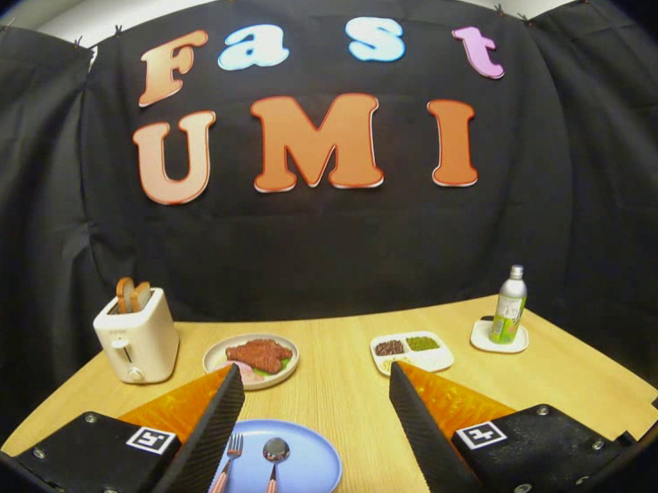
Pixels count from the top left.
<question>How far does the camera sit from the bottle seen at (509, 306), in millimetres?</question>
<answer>475 millimetres</answer>
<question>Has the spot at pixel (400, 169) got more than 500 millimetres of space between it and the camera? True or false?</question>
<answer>true</answer>
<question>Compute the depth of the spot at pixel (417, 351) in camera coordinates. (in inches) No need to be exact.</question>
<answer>21 inches</answer>
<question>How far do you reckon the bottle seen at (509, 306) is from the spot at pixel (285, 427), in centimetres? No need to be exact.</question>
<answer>46 centimetres</answer>
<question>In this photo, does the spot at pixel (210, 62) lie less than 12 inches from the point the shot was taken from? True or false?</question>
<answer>false</answer>
